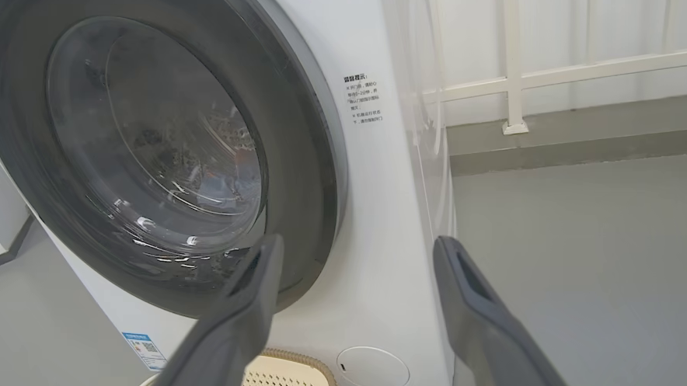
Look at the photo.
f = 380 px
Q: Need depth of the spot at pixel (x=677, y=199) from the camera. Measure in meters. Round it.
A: 0.80 m
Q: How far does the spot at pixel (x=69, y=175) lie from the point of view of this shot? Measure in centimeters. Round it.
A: 49 cm
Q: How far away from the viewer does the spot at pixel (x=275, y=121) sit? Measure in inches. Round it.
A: 13 in
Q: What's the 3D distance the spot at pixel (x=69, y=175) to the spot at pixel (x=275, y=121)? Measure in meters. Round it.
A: 0.34 m
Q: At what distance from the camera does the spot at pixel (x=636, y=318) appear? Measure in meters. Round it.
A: 0.58 m
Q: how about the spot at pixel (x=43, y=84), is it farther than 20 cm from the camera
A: yep
